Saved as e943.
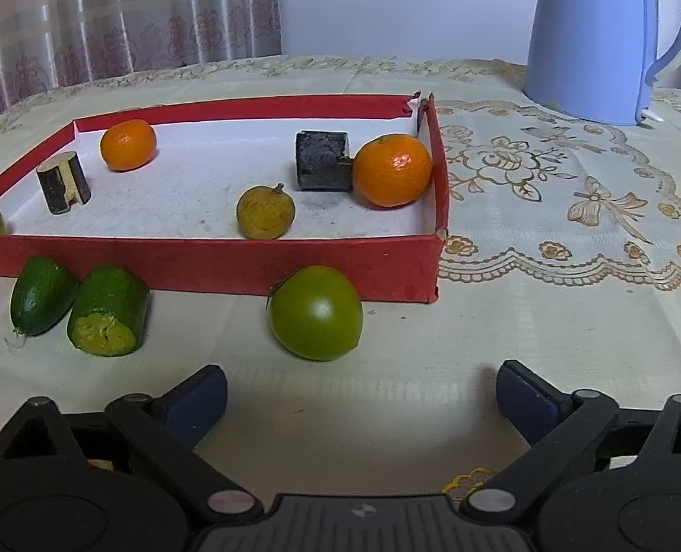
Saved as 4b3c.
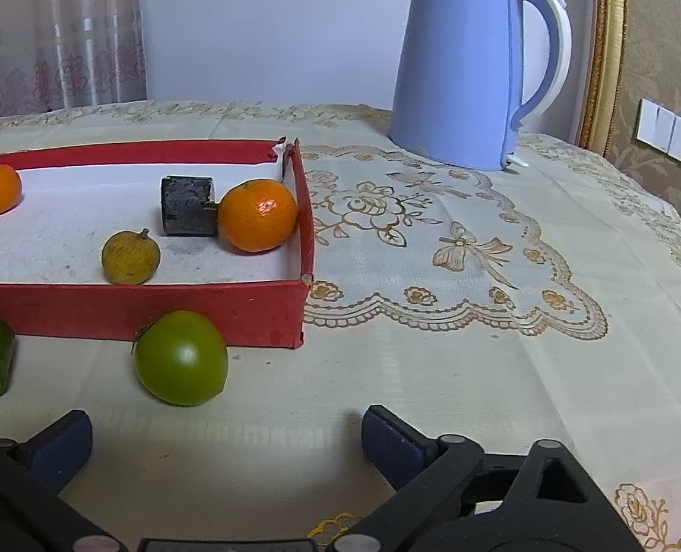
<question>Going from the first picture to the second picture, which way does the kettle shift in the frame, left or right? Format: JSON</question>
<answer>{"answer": "left"}</answer>
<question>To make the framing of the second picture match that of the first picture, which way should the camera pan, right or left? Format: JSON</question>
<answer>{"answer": "left"}</answer>
